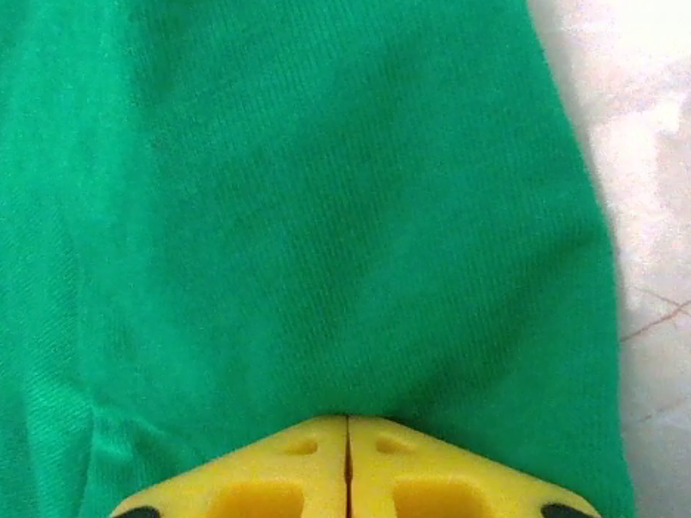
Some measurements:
Q: Depth check: is the spot at 669,112 in front of the green cloth near 244,166 from the camera's point of view? (Y/N)
A: Y
Q: How distant is the green cloth near 244,166 from the spot at 588,436?
A: about 2.3 inches
Q: In this picture, how far from the camera is the spot at 322,385?
A: about 3.5 inches
Q: Which of the spot at 160,143 or the spot at 648,239 is the shorter distance from the camera?
A: the spot at 648,239
Q: Distance from camera: which is greater, the spot at 588,436 or the spot at 223,341?
A: the spot at 223,341
